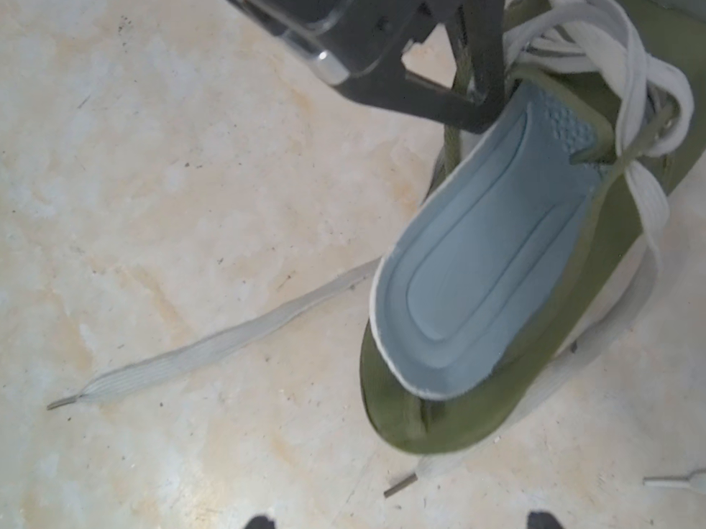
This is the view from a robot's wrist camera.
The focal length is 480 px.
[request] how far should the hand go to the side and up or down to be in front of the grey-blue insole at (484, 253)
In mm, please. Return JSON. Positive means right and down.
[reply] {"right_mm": 28, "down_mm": -7}
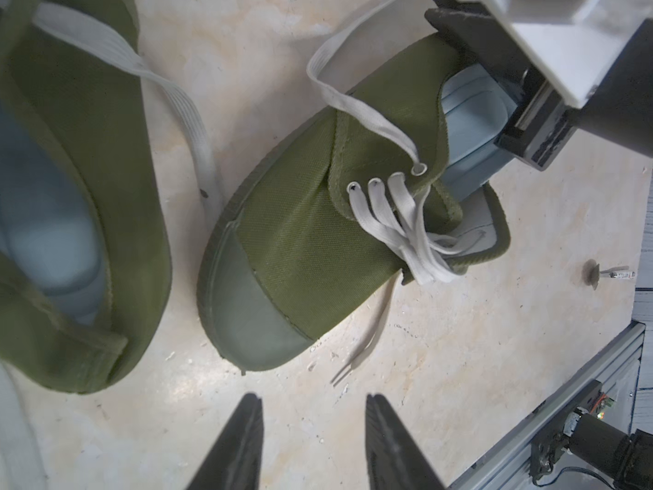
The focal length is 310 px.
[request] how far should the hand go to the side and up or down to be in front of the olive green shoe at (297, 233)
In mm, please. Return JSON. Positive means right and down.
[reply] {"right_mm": -4, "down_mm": -12}
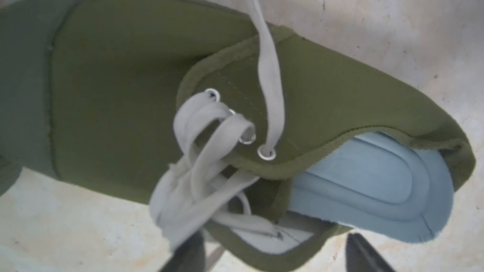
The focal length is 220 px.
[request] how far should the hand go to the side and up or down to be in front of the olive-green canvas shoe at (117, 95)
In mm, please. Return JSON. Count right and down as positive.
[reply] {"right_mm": -72, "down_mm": -49}
